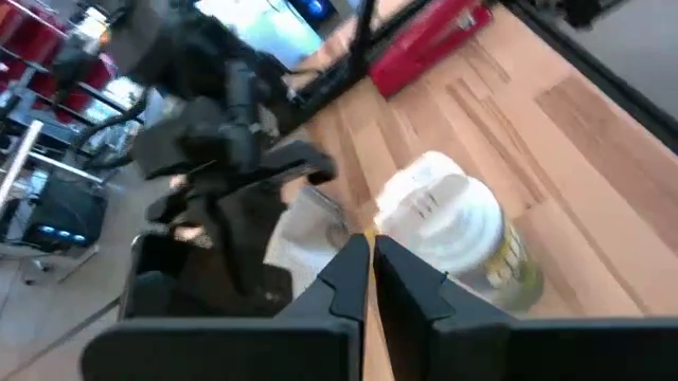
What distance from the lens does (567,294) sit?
298 mm

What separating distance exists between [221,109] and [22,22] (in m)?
4.75

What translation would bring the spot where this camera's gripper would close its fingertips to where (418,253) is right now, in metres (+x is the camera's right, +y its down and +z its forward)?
(0.034, 0.015, 0.087)

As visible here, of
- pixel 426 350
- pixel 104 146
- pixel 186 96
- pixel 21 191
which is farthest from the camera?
pixel 104 146

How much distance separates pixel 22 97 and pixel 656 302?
526.0 centimetres

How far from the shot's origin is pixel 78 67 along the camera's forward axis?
337.9cm

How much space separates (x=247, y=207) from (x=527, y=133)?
0.31 meters

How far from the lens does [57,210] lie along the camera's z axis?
3.33 m

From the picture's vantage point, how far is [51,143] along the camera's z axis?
3.98 meters

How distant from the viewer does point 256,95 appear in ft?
1.07

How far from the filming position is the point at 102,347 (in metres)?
0.03

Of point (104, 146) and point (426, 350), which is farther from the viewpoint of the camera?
point (104, 146)

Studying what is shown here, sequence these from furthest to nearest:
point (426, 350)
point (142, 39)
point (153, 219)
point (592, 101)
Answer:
point (592, 101), point (153, 219), point (142, 39), point (426, 350)

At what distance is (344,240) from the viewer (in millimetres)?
464

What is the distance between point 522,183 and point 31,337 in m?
4.82

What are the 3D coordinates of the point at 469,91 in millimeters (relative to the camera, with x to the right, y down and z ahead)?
(165, -132, 442)

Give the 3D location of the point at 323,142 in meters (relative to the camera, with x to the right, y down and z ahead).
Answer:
(-0.030, -0.086, 0.573)

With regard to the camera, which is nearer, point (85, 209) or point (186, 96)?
point (186, 96)

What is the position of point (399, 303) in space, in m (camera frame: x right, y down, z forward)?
(0.013, 0.024, 0.074)

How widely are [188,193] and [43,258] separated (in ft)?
13.77

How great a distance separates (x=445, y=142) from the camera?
1.418ft

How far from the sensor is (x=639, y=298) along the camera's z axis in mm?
270

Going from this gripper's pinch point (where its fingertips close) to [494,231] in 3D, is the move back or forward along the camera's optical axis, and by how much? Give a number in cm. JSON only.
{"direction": "forward", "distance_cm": 8.5}

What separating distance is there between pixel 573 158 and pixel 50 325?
4.49m

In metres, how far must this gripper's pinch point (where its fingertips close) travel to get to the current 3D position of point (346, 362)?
0.07

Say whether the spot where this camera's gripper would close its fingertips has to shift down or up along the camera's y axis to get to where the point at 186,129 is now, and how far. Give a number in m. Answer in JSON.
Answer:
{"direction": "up", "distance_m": 0.064}

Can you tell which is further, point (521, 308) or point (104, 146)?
point (104, 146)
